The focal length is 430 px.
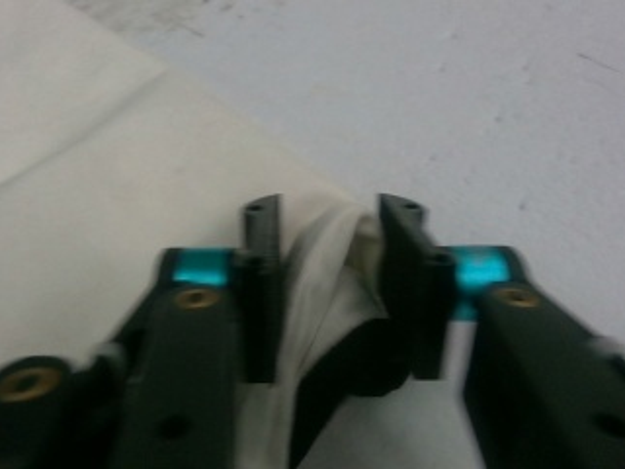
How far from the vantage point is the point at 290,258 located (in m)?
0.099

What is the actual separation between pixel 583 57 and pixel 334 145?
0.309ft

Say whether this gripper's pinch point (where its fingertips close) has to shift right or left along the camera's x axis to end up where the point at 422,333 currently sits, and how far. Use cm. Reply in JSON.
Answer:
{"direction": "right", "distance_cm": 1.8}

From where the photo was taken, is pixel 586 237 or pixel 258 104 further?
pixel 258 104

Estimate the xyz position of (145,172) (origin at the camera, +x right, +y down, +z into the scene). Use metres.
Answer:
(-0.047, -0.017, 0.116)

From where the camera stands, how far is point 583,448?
4.6 cm

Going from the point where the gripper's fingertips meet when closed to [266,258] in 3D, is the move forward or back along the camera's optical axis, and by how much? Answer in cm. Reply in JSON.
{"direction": "back", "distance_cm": 3.6}

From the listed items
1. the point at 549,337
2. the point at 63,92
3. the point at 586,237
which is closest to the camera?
the point at 549,337

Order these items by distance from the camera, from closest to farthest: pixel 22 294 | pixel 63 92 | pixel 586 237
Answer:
pixel 22 294 → pixel 586 237 → pixel 63 92

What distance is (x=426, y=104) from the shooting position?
0.471ft

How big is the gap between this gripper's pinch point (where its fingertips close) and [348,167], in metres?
0.034

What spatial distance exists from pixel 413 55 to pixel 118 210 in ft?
0.376

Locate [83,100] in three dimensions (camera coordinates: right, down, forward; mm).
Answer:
(-78, -46, 140)

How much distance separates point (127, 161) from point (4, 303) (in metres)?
0.048

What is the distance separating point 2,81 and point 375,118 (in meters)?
0.135

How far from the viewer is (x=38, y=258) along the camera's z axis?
10.1 cm

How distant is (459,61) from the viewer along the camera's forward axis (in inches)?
6.02

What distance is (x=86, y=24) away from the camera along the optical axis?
0.544 feet

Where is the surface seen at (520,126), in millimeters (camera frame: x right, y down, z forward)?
(66, -34, 139)

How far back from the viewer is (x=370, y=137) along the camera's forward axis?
13.7cm

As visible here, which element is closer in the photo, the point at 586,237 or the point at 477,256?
the point at 477,256

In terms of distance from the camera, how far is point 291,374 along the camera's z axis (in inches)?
3.40

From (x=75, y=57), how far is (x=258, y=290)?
0.137 meters

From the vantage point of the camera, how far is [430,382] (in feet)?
0.302

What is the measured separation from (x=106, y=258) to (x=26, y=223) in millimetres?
26

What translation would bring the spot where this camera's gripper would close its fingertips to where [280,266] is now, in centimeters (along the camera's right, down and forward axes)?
(-0.8, 0.0, -3.0)

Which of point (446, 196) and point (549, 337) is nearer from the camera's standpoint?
point (549, 337)
